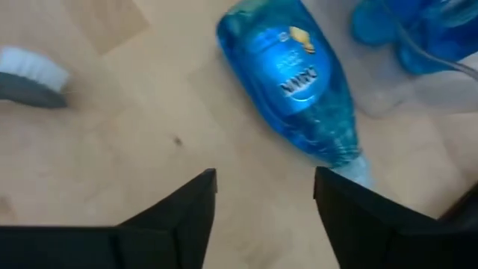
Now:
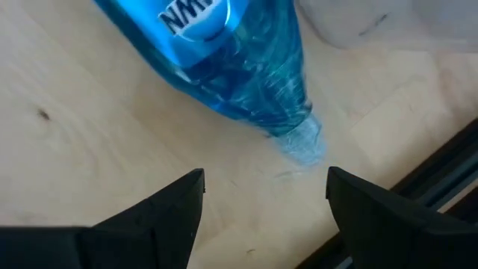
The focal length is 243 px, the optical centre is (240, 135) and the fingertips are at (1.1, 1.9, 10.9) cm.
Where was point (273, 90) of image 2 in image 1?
[337, 135]
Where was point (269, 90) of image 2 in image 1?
[335, 134]
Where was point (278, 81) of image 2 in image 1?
[341, 129]
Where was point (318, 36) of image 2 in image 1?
[361, 110]
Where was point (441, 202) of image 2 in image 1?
out of view
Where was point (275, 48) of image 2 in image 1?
[340, 110]
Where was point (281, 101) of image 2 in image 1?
[341, 142]
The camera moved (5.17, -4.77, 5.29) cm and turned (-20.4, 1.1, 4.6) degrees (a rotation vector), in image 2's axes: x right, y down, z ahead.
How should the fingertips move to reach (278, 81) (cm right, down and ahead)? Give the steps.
Same point in image 1: (341, 129)
Lens distortion: small
With the camera's turn undone = (341, 129) rotated by (20.4, -1.1, -4.6) degrees = (339, 29)
Parallax in x = 339 - 278 = 61 px
Pixels from centre = 339 - 240 = 99 px
Depth = (focal length * move right - pixels from centre * move ahead) / parallax = (243 * 5.17 - 99 * 5.29) / 61 = (1256.31 - 523.71) / 61 = 732.6 / 61 = 12.0 cm
Right of the camera = (x - centre x) * depth / focal length = (278 - 240) * 12.0 / 243 = 1.9 cm
Down from the camera = (y - centre y) * depth / focal length = (81 - 135) * 12.0 / 243 = -2.7 cm
Offset = (right, down, depth) - fingertips = (1.9, -2.7, 12.0) - (1.1, 1.9, 10.9) = (0.8, -4.6, 1.1) cm
Between the fingers? no
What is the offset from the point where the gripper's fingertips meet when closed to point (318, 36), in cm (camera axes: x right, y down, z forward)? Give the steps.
Same point in image 1: (361, 110)
Lens distortion: small
With the camera's turn undone = (361, 110) rotated by (20.4, -1.1, -4.6) degrees = (363, 5)
Parallax in x = 363 - 318 = 45 px
Pixels from centre = 363 - 240 = 123 px
Depth = (focal length * move right - pixels from centre * move ahead) / parallax = (243 * 5.17 - 123 * 5.29) / 45 = (1256.31 - 650.67) / 45 = 605.64 / 45 = 13.5 cm
Right of the camera = (x - centre x) * depth / focal length = (318 - 240) * 13.5 / 243 = 4.3 cm
Down from the camera = (y - centre y) * depth / focal length = (36 - 135) * 13.5 / 243 = -5.5 cm
Offset = (right, down, depth) - fingertips = (4.3, -5.5, 13.5) - (1.1, 1.9, 10.9) = (3.2, -7.4, 2.6) cm
Between the fingers? no
